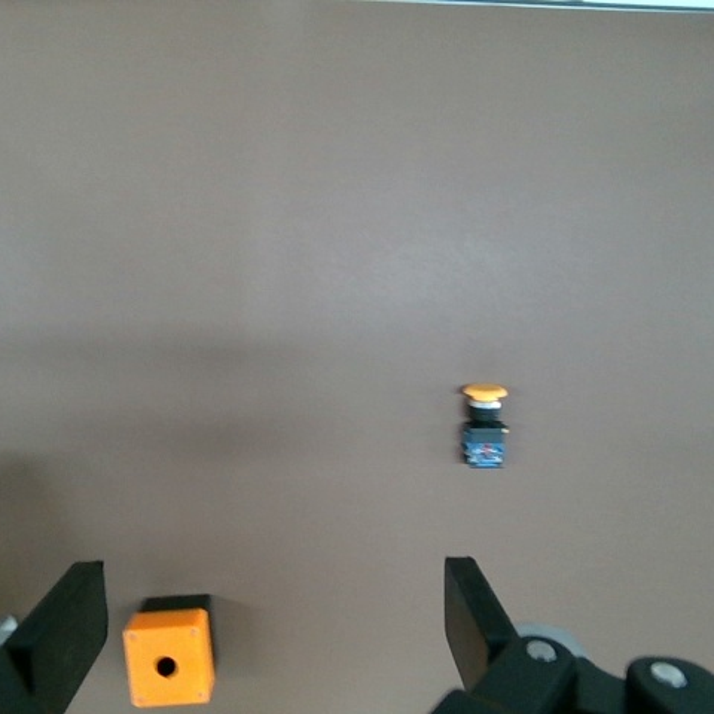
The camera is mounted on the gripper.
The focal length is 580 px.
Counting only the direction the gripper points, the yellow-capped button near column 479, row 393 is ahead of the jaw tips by 38.0 centimeters.
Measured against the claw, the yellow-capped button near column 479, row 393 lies right.
